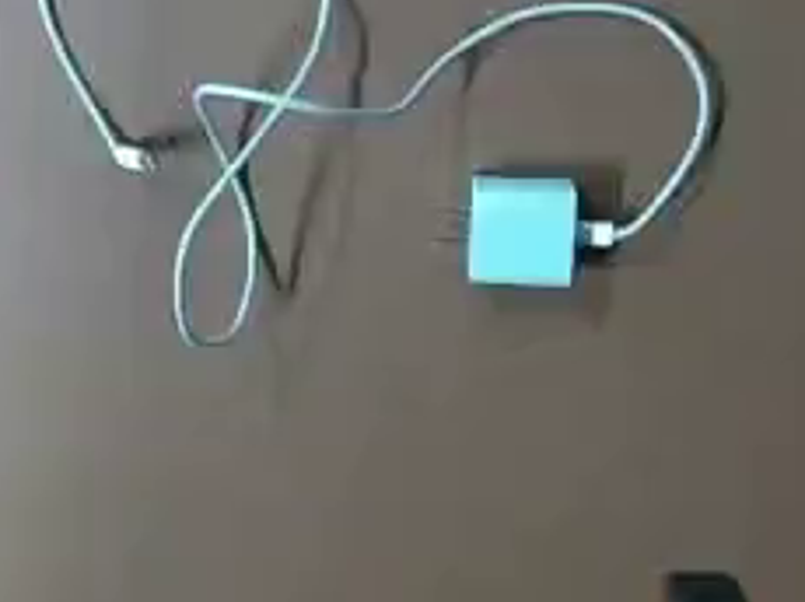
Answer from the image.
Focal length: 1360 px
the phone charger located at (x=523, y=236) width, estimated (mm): 47
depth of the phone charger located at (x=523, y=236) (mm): 550
